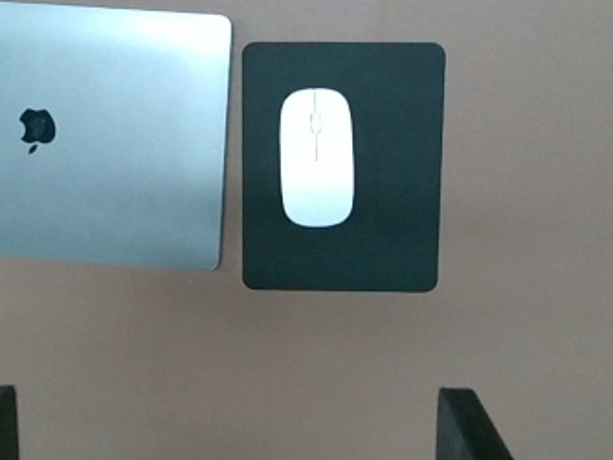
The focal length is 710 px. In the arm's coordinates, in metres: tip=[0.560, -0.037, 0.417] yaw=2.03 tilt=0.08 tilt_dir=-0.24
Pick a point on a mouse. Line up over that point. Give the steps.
Mouse: at (314, 114)
Where the gripper would land: (288, 135)
Gap right in the image ≈ 0.022 m
Gap up in the image ≈ 0.017 m
Image right, in the arm's axes = (cos(yaw), sin(yaw)) = (cos(2.03), sin(2.03)) = (-0.443, 0.896)
Image up, in the arm's axes = (-sin(yaw), cos(yaw)) = (-0.896, -0.443)
Move = gap right * image right + gap up * image up = 0.022 * (-0.443, 0.896) + 0.017 * (-0.896, -0.443) = (-0.025, 0.012) m
Goal = tip + move = (0.560, -0.037) + (-0.025, 0.012) = (0.535, -0.025) m
Distance to move = sqrt((-0.025)^2 + 0.012^2) = 0.028 m
Lined up already (within 0.02 m)? 0.028 >= 0.02, so no
